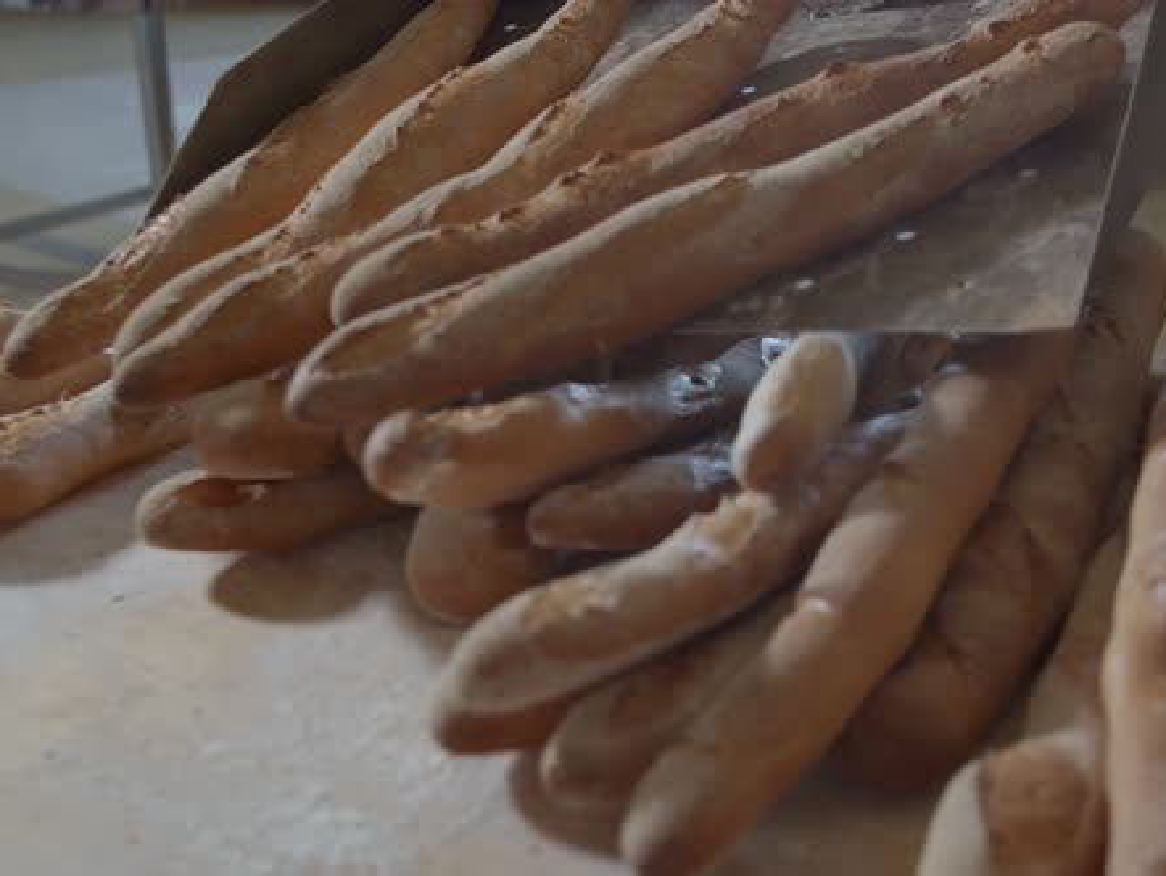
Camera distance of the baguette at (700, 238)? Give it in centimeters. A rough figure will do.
142

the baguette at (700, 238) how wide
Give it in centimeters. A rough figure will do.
7

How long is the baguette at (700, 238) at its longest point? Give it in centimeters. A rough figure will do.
53

